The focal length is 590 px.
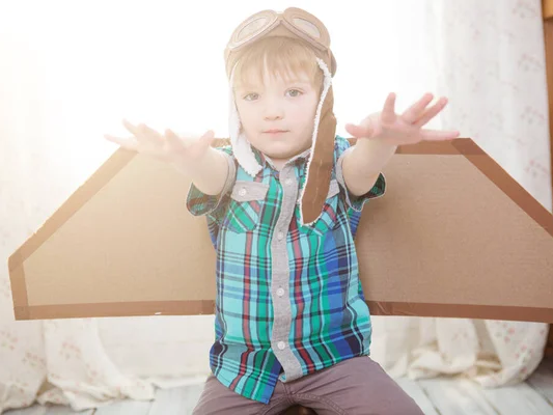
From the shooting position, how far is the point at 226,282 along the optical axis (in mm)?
971

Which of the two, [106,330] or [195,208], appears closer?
[195,208]

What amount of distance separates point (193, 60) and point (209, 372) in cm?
89

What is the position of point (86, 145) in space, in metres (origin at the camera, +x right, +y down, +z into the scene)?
(-0.50, -0.16, 1.55)

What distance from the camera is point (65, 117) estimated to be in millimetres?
1519

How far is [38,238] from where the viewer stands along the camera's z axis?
1036 millimetres

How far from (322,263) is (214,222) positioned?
21 centimetres

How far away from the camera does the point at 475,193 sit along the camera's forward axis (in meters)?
1.05

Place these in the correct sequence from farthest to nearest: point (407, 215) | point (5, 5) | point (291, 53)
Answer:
1. point (5, 5)
2. point (407, 215)
3. point (291, 53)

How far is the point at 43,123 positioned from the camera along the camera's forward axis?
152cm

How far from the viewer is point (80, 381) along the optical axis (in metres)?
1.63

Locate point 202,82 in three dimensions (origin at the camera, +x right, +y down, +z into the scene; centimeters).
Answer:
(-19, -33, 153)

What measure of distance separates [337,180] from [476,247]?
0.30m

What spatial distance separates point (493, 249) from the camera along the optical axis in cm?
106

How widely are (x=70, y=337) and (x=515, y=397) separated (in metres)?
1.20

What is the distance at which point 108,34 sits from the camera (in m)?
1.50

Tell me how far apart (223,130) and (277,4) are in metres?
0.35

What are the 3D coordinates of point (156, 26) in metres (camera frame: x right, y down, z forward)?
(-0.31, -0.46, 1.51)

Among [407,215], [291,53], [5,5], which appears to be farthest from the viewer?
[5,5]

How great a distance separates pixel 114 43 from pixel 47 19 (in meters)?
0.17

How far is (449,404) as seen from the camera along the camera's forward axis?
4.99ft

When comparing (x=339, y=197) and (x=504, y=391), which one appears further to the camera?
(x=504, y=391)

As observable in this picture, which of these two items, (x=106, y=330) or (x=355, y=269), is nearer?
(x=355, y=269)
